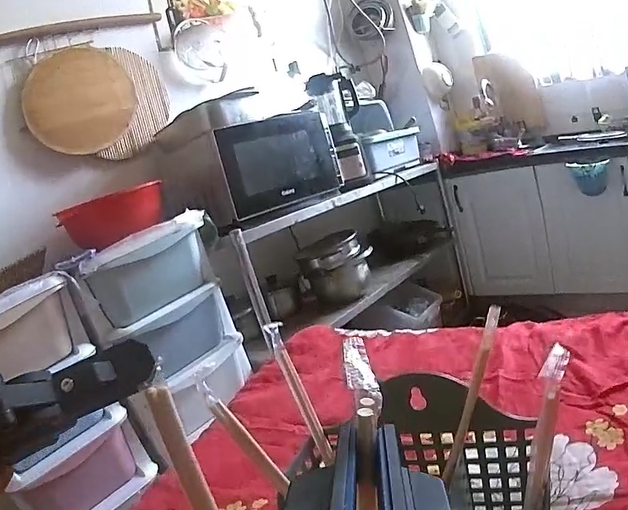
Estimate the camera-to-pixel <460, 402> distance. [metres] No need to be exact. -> About 0.3 m
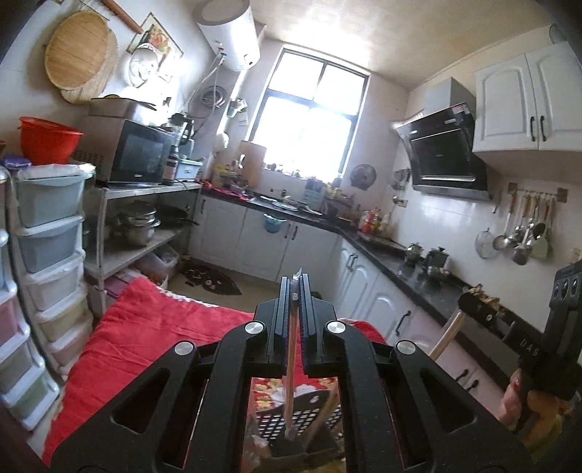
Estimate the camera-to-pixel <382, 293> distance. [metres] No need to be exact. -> About 1.0 m
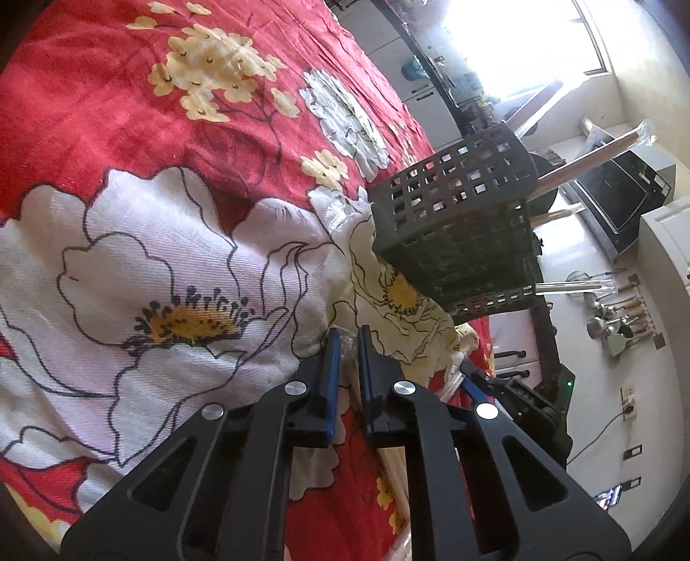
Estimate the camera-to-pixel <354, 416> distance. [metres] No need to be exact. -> About 0.1 m
